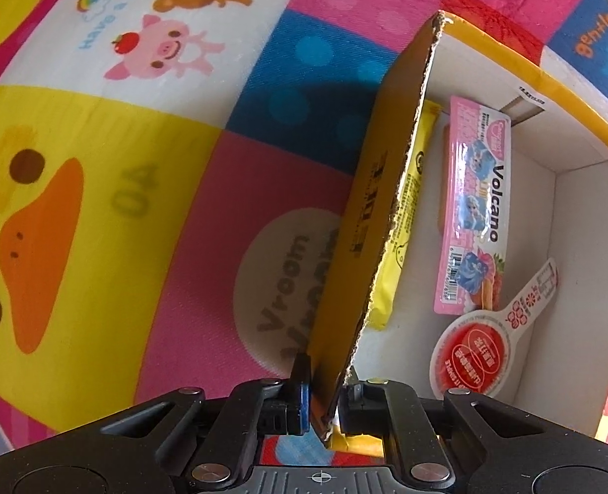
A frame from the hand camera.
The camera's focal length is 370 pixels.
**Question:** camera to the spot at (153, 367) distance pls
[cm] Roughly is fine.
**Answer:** 18 cm

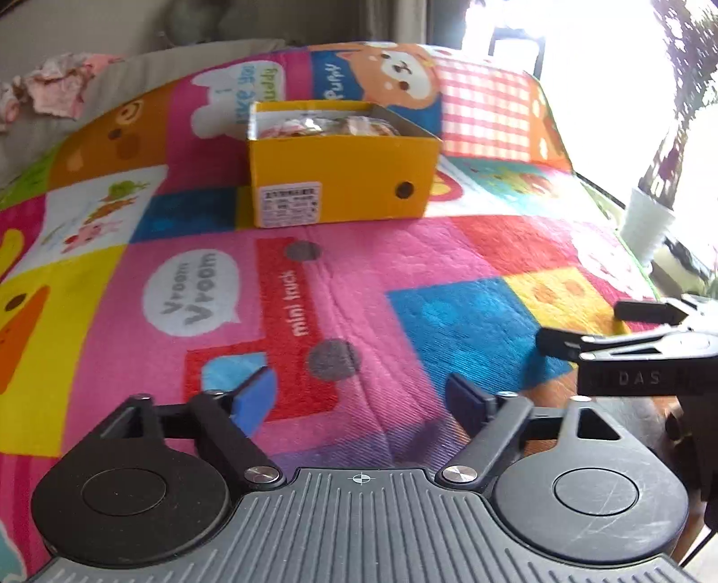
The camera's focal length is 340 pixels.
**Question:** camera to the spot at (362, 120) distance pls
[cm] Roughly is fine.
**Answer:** 31 cm

